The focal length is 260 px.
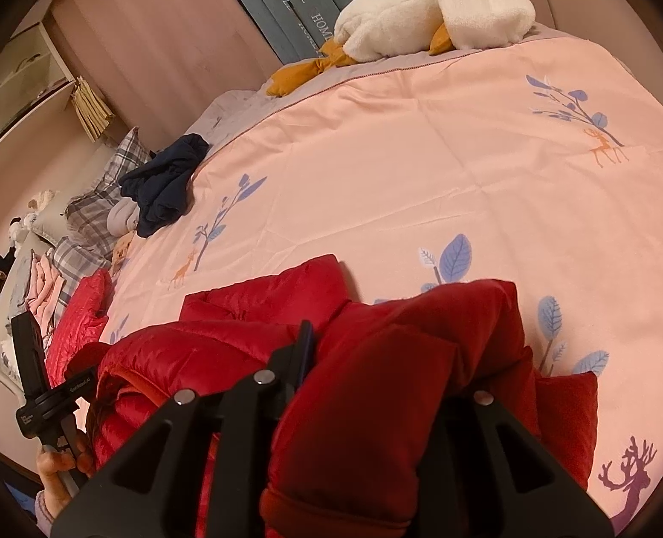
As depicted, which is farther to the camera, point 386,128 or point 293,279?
point 386,128

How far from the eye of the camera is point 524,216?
16.1 centimetres

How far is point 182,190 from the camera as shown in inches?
21.19

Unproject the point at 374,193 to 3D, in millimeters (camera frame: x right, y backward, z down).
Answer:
(44, -263, -78)

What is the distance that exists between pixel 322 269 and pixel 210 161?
497mm

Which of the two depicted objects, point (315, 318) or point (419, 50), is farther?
point (419, 50)

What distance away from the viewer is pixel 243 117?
674 millimetres

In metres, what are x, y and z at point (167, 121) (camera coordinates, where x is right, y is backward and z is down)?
(-0.923, -1.081, -0.820)

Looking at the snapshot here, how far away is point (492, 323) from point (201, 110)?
1.490 m

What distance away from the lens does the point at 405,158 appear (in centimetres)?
27.2

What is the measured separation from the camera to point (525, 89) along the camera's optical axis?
246 mm

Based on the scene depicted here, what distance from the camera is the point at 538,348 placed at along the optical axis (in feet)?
0.366

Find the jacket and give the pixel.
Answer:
(195, 352)

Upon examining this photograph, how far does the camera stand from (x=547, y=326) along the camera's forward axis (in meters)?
0.115

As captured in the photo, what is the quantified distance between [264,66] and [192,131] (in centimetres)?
44.0

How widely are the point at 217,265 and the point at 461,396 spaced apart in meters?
0.332

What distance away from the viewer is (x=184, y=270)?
38.1 centimetres

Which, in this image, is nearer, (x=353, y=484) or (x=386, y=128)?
(x=353, y=484)
